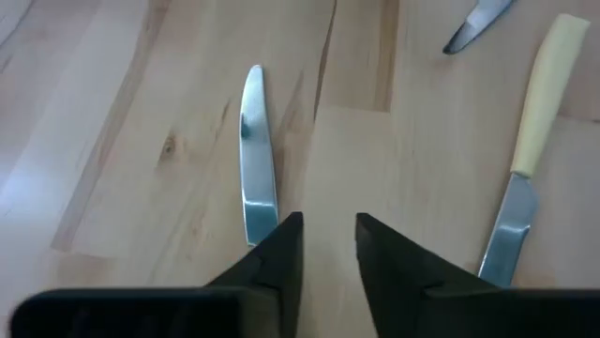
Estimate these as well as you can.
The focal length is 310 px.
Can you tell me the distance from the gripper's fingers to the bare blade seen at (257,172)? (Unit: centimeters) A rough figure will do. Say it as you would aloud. Eight centimetres
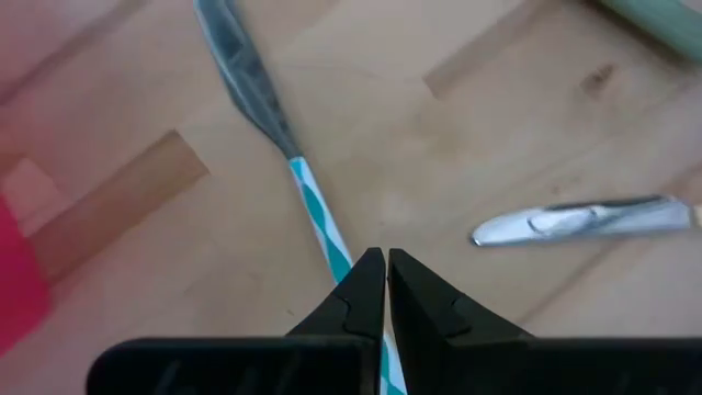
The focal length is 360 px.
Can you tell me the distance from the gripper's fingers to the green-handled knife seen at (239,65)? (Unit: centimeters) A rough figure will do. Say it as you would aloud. Ten centimetres
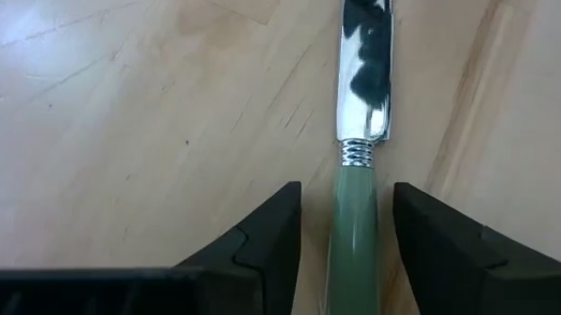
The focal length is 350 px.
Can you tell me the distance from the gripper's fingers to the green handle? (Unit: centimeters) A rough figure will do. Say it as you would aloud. Two centimetres
